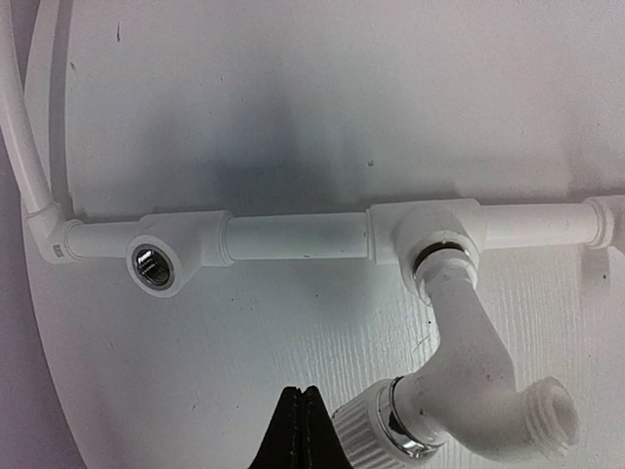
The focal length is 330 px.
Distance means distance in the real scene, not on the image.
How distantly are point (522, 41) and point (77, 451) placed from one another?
56.9cm

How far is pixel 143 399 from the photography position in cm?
23.1

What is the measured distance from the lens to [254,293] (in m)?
0.214

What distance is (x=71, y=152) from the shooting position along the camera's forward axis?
0.247 meters

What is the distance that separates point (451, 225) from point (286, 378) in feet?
0.477

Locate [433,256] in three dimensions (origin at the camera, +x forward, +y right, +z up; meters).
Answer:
(0.131, 0.054, -0.012)

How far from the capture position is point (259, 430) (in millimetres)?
213

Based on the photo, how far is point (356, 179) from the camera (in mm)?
203

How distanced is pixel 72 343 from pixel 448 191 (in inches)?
13.25

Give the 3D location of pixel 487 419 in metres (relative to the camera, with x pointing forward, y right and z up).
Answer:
(0.069, 0.048, -0.050)

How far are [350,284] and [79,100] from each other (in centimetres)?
28.9

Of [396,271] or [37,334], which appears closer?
[396,271]

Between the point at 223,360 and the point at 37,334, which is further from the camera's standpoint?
the point at 37,334

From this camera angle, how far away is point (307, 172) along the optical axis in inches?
8.21

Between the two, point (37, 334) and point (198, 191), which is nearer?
point (198, 191)

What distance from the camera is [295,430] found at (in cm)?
6.9

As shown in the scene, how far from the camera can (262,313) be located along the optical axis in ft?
0.698
